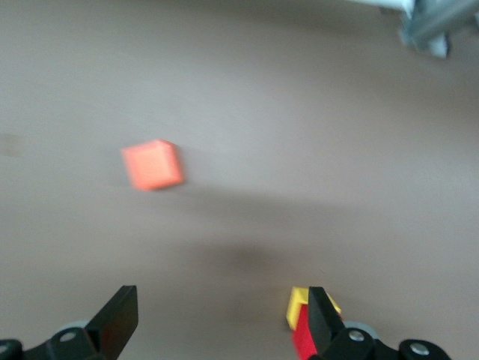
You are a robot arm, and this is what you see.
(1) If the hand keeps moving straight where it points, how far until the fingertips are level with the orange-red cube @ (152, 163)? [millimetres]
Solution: 181 millimetres forward.
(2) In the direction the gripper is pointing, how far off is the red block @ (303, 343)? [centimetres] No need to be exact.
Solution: About 16 centimetres along the axis.
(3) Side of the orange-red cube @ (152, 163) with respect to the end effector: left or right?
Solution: I'm going with left.
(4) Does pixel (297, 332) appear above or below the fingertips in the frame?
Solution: Pixel (297, 332) appears below the fingertips in the frame.
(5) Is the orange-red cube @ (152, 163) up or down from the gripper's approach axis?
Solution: It's up in the gripper's frame.
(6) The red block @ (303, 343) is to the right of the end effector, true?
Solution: Yep
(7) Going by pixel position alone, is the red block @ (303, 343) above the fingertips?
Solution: Nope.
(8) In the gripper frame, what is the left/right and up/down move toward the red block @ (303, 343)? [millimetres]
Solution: The gripper should go 83 millimetres right and 141 millimetres down.
